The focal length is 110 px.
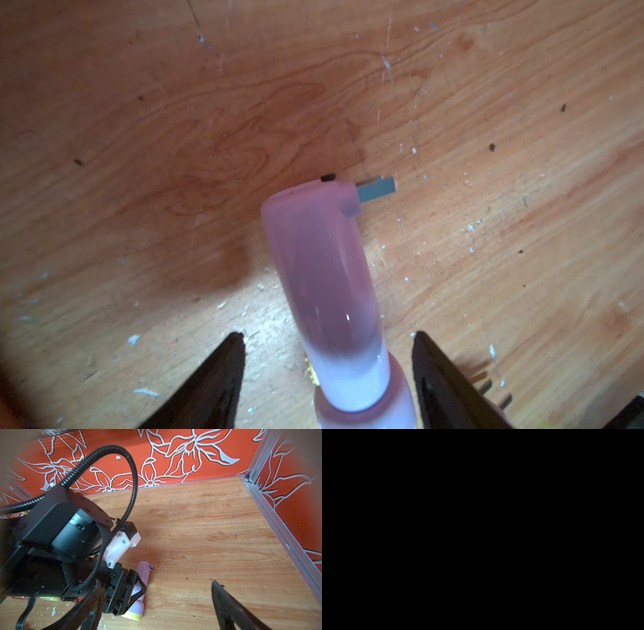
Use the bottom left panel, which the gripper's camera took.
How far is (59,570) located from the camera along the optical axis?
138 mm

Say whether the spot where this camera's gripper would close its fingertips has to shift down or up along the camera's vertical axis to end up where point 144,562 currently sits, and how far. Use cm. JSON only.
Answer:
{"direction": "down", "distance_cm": 4.1}

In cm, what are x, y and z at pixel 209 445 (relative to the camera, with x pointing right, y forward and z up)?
(21.0, 45.0, 30.5)

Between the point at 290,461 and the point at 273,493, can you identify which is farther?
the point at 273,493

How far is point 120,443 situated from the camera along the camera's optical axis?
46.4 centimetres

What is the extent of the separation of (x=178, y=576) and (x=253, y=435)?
0.55 meters

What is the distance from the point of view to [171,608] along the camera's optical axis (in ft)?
0.88

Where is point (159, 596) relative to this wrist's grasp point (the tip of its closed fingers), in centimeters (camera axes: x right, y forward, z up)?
(0.5, 19.2, -11.6)

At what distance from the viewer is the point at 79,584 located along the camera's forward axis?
0.15 meters

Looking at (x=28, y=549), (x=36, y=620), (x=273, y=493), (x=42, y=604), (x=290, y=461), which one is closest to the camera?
(x=28, y=549)

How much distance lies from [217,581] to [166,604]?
14.0 centimetres

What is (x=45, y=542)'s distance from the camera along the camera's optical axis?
12.1 cm

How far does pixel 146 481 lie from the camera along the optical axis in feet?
1.90

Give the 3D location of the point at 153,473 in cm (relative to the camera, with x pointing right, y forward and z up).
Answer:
(-2.1, 54.8, 24.1)

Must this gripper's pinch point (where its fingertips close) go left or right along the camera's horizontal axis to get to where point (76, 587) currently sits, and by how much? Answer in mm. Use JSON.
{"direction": "left", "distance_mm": 102}

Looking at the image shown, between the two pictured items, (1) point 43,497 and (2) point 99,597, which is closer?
(2) point 99,597

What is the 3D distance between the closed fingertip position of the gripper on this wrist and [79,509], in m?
0.11

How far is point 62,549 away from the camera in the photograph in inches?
5.07

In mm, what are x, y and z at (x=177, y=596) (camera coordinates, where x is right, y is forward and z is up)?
(50, 280, -163)

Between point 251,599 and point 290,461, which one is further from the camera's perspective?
point 290,461

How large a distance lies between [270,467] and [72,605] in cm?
79.0

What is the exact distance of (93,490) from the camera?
641 mm

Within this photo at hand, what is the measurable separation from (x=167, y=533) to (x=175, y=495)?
18.8 centimetres

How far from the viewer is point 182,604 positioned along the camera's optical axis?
270 millimetres

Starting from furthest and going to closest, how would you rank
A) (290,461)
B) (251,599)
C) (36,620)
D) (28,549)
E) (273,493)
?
(273,493) → (290,461) → (36,620) → (251,599) → (28,549)

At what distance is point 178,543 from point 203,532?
0.295 ft

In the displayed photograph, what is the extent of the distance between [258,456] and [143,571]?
2.005 ft
